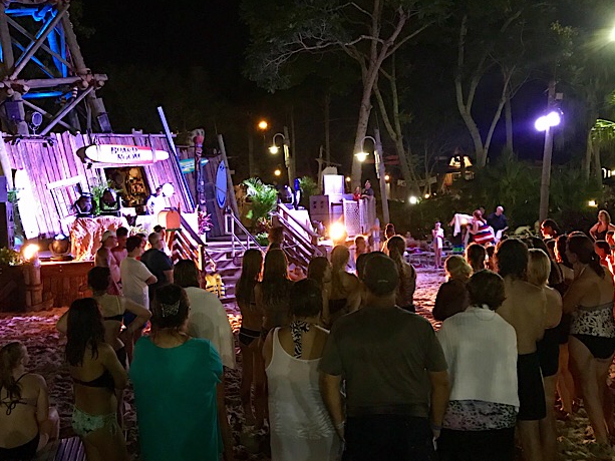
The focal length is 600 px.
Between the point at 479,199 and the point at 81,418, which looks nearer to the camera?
the point at 81,418

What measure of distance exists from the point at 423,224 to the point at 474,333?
87.0ft

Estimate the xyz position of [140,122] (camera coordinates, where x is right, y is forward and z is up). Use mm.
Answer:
(-9111, 32613, 5898)

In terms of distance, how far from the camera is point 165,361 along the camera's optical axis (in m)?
3.25

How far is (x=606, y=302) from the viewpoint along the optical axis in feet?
17.5

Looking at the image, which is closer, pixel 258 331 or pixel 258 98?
pixel 258 331

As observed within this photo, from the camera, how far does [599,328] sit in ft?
17.4

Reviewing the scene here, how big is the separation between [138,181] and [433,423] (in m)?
16.6

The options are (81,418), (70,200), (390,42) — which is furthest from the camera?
(390,42)

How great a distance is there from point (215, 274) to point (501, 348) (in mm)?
11148

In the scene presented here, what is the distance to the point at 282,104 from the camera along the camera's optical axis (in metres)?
38.7

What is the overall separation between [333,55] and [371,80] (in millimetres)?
4255

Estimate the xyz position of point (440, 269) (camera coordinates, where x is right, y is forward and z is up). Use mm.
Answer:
(4253, 19295, -1233)

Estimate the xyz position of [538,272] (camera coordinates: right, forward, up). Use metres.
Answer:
(1.71, 4.51, -0.31)

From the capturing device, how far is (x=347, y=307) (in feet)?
18.9

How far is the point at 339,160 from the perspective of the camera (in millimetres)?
41429

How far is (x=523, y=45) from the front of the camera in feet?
93.7

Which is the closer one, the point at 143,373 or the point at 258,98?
the point at 143,373

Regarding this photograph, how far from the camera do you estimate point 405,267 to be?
6186 mm

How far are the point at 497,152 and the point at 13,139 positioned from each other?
35.0m

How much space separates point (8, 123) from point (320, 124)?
2640cm

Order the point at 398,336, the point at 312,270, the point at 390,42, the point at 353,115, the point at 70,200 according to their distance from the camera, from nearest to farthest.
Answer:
the point at 398,336 < the point at 312,270 < the point at 70,200 < the point at 390,42 < the point at 353,115

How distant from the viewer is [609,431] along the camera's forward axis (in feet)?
18.0
